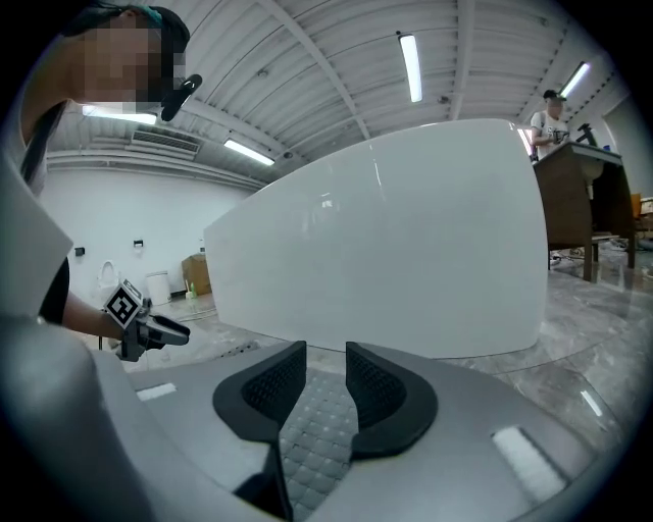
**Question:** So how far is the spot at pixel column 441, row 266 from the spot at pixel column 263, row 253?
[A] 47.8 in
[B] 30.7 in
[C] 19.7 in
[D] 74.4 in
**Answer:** [C]

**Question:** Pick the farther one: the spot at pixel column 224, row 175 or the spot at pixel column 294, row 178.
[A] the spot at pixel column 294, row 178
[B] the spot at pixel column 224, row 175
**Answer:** [B]

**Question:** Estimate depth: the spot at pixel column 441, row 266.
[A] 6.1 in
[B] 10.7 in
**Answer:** [B]

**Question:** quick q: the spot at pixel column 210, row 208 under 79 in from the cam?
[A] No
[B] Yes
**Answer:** [A]

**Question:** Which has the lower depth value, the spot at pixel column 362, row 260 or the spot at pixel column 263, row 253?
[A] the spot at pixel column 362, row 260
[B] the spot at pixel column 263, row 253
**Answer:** [A]

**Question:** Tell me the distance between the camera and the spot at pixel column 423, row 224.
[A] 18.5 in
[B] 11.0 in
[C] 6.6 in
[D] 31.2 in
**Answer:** [B]

